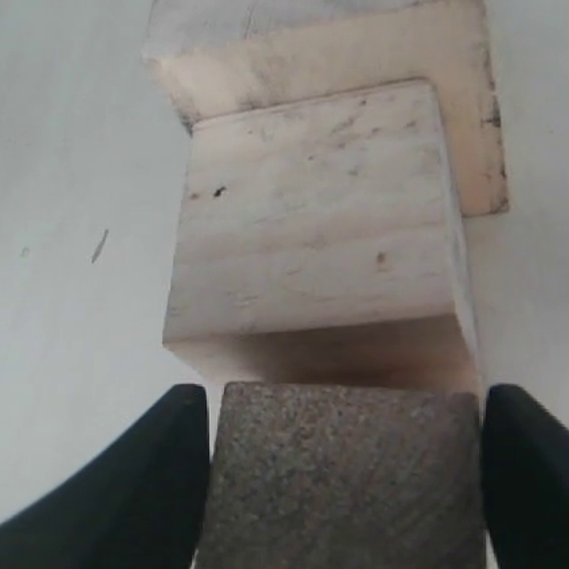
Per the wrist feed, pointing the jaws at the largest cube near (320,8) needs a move up.
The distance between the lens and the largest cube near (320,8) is one hundred thirty-five millimetres.
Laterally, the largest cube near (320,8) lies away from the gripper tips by six millimetres left.
